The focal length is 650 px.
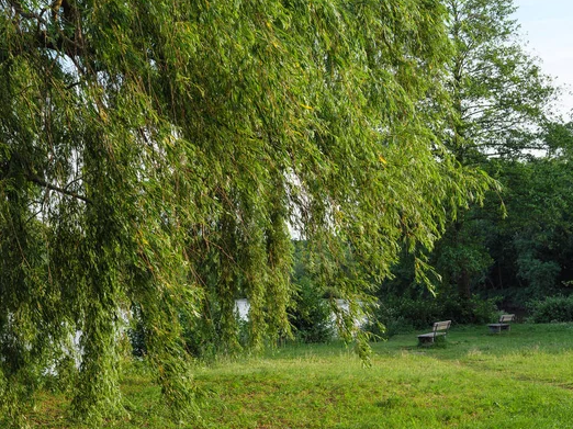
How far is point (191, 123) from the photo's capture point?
203 inches

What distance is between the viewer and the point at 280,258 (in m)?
6.75

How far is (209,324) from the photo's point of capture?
7.53m

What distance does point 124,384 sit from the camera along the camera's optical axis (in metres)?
11.8

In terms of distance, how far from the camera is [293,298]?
8.56 meters

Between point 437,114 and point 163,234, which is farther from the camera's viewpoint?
point 437,114

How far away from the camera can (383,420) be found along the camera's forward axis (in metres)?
8.51

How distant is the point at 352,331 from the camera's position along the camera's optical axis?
5.74 metres

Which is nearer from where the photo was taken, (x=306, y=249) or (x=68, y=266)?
(x=68, y=266)

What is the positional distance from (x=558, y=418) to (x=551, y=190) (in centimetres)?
1980

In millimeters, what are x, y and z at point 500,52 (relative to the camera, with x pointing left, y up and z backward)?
(-8657, 6585, -26328)

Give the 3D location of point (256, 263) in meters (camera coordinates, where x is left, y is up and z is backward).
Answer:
(0.31, -0.50, -6.59)

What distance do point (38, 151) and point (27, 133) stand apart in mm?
164

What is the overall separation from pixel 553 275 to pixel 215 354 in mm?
36599

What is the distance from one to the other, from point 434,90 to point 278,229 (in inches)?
122

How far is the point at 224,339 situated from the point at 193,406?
2.75m

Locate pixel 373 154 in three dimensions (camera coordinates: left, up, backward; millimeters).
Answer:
(-756, 523, -5630)

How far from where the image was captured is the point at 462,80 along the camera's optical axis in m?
10.2

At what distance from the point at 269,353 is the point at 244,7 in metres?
14.3

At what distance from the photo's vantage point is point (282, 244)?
6689 mm

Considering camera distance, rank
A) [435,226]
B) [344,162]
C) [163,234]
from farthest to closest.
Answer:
[435,226]
[344,162]
[163,234]

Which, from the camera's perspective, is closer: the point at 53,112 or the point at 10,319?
the point at 53,112

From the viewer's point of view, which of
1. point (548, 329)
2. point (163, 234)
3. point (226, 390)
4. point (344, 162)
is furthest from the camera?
point (548, 329)
